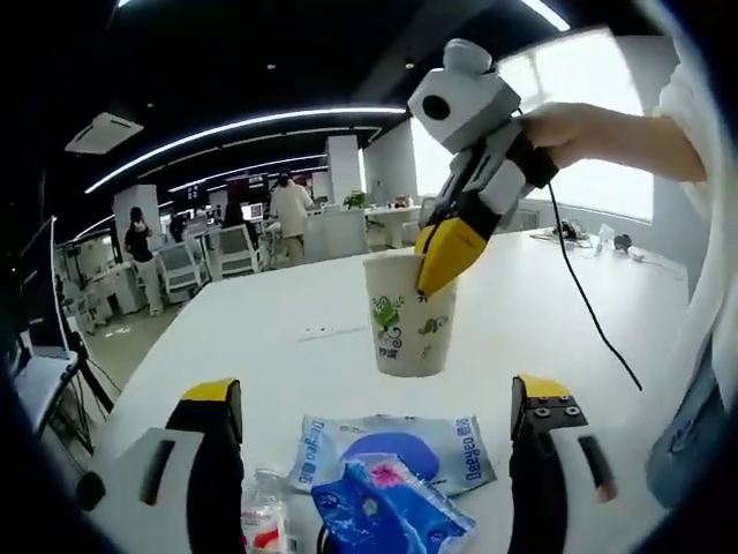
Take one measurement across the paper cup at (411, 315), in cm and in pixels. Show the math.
Actual size ≈ 5.6 cm
Opposite edges: (370, 315), (453, 315)
Size in pixels = 453 - 370 = 83 px
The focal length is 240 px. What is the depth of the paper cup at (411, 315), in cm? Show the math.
Depth = focal length × actual size / size in pixels = 240 × 5.6 / 83 = 16.2 cm
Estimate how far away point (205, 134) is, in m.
3.04
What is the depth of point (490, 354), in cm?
37.7
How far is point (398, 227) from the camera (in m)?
3.72
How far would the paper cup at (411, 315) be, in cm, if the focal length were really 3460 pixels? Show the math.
Depth = focal length × actual size / size in pixels = 3460 × 5.6 / 83 = 233.4 cm
